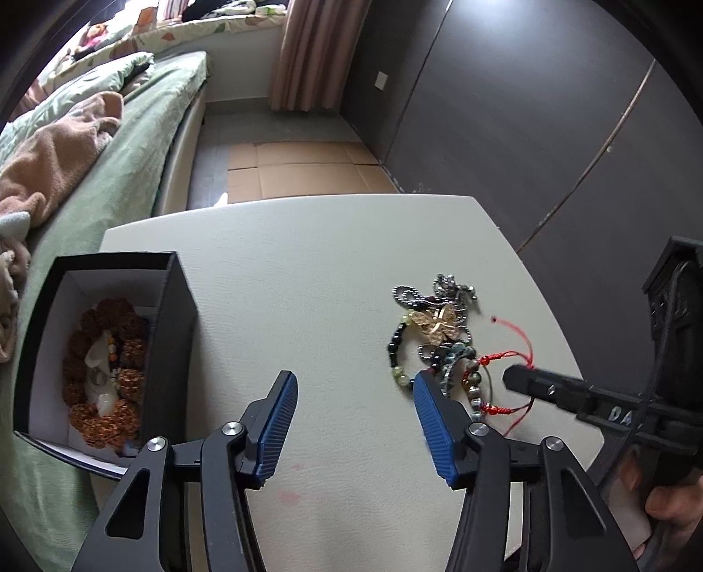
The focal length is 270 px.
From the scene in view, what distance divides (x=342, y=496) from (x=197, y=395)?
0.10m

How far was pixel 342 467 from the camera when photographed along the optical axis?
13.8cm

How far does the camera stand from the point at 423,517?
0.13m

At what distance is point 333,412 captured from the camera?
155 mm

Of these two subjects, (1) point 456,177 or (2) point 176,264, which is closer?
(2) point 176,264

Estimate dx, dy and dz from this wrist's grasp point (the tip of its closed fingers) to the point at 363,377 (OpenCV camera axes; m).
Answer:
(0.006, 0.011, 0.041)

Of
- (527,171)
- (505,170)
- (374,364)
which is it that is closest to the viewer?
(374,364)

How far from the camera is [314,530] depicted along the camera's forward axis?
0.11 meters

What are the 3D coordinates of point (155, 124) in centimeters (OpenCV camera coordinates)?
(-36.2, -33.1, 30.8)

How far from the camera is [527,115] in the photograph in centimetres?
44.6

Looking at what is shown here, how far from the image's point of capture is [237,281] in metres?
0.18

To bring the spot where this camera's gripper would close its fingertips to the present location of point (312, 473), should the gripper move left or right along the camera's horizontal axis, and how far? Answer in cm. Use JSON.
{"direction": "left", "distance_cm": 2.3}

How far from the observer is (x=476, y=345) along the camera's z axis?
20.6 cm

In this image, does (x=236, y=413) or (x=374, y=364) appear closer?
(x=236, y=413)

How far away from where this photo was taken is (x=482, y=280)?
245 millimetres

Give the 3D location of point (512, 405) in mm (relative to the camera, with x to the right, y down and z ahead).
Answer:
(132, 82, 185)

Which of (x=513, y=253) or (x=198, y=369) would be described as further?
(x=513, y=253)

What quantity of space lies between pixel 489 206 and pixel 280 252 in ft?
2.23

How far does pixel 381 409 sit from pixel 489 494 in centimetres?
11.8

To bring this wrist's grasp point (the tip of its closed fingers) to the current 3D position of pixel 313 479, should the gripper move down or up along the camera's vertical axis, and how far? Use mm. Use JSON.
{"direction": "down", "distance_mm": 64}

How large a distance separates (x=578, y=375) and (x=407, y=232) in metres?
0.25

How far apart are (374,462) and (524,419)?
13.5 centimetres

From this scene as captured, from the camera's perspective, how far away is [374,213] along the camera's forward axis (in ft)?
0.83

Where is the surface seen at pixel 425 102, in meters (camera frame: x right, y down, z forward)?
(0.262, -0.747, 0.761)

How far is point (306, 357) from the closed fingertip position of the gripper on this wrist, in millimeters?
49

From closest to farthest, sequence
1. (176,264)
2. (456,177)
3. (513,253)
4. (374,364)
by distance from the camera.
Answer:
(176,264) → (374,364) → (513,253) → (456,177)

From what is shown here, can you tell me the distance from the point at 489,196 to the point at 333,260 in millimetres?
656
